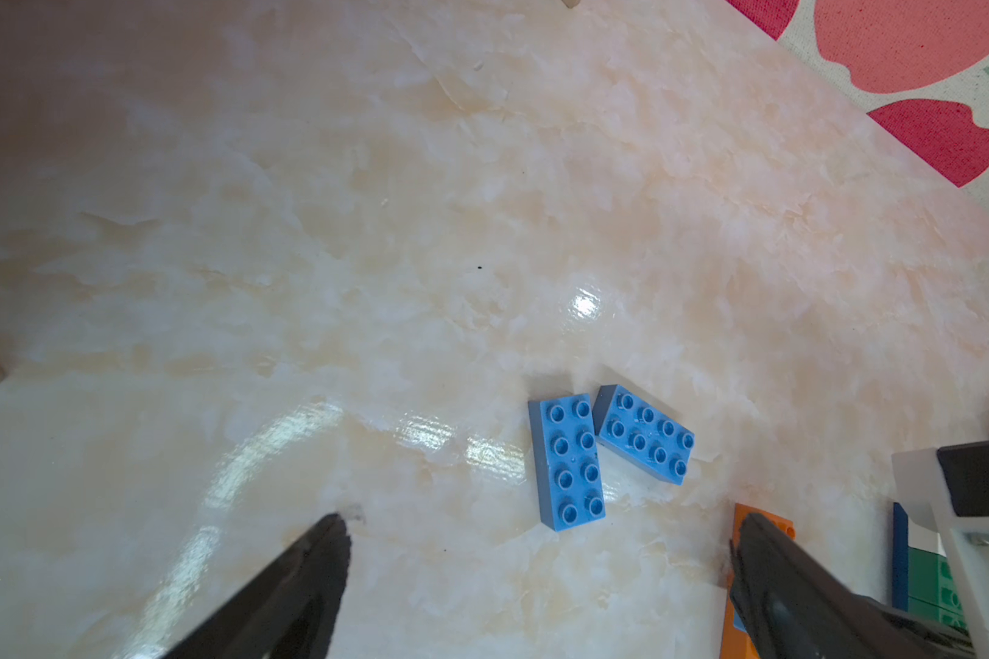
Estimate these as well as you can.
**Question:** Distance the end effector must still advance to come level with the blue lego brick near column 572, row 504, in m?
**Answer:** 0.09m from the fingertips.

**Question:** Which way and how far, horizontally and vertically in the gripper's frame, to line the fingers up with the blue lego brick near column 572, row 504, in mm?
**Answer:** To line the gripper up with the blue lego brick near column 572, row 504 in its own frame, it should move 13mm to the right and 102mm down.

